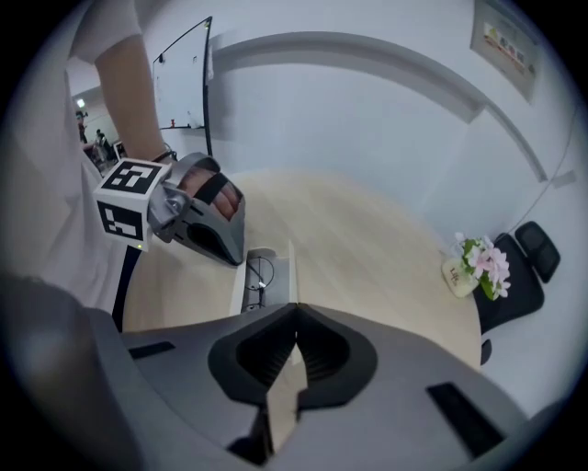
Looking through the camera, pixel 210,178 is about 14.9 cm away.
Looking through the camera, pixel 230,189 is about 17.4 cm away.
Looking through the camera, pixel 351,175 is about 87.1 cm away.
